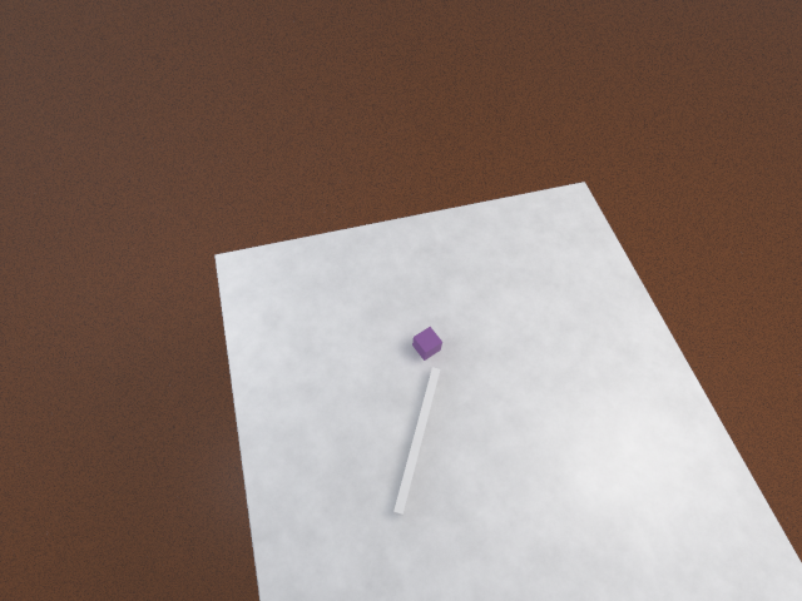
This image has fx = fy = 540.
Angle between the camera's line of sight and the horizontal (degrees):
61
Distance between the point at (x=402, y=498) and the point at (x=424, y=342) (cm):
29
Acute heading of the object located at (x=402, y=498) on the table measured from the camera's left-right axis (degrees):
74
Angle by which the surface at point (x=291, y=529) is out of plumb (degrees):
90
